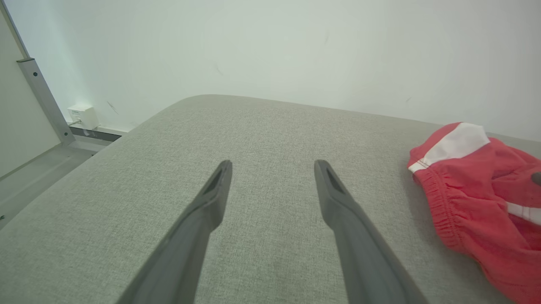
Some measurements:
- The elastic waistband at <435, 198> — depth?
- 19.1 cm.
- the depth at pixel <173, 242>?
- 6.5 cm.
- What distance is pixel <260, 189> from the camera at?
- 23.2 cm.
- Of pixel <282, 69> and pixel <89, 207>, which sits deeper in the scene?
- Pixel <282, 69>.
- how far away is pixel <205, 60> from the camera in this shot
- 62.1 cm.
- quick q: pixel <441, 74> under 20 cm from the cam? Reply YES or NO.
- NO.
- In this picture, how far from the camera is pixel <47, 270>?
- 16.7 cm.
